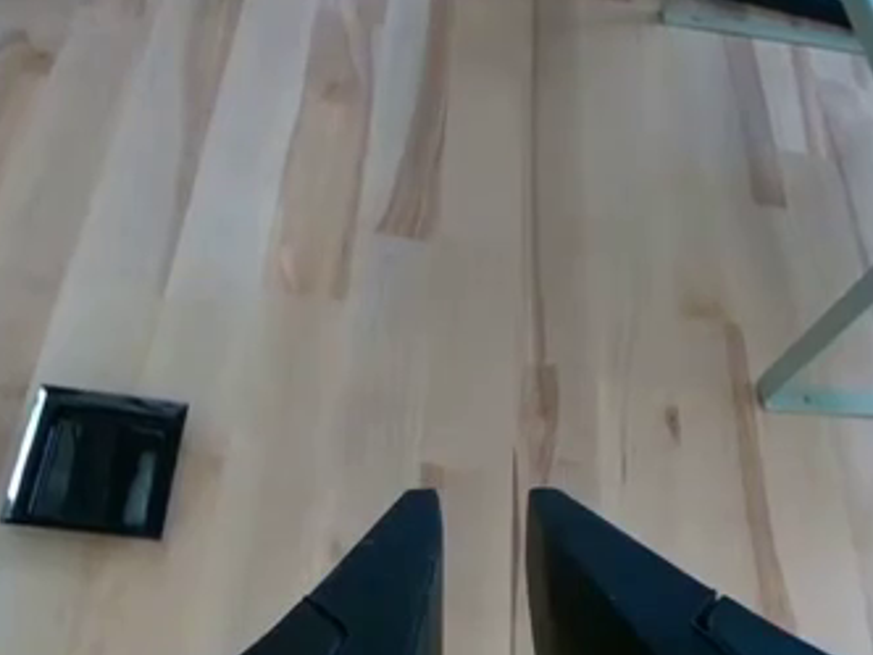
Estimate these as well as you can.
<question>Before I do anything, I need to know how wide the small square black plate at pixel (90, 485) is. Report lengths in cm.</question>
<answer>6.1 cm</answer>
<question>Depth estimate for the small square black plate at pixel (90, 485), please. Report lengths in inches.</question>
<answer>13.7 in</answer>
